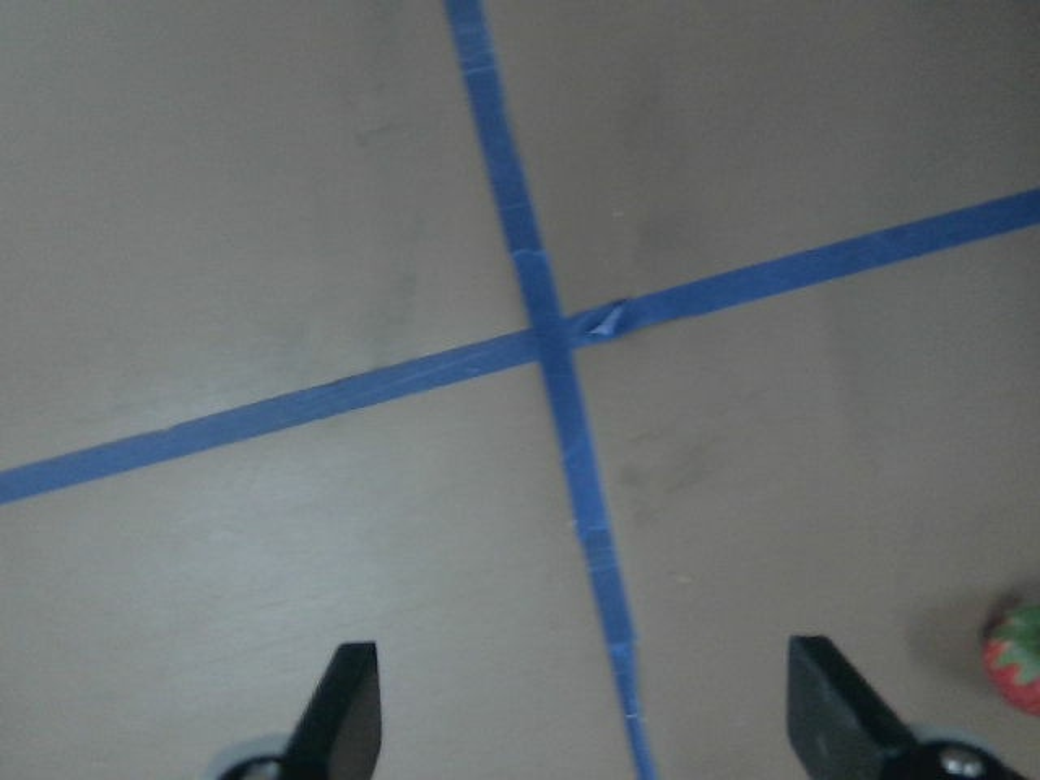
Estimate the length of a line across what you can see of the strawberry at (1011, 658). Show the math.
Actual size ~ 2.8 cm
Edges: (1011, 608), (1011, 702)
Size in pixels = 702 - 608 = 94 px
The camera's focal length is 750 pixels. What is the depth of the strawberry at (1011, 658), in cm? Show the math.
Depth = focal length * actual size / size in pixels = 750 * 2.8 / 94 = 22.3 cm
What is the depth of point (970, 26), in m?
0.204
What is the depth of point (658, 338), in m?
0.222
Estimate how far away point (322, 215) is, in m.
0.215
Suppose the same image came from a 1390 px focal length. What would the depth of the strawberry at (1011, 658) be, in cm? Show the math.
Depth = focal length * actual size / size in pixels = 1390 * 2.8 / 94 = 41.4 cm
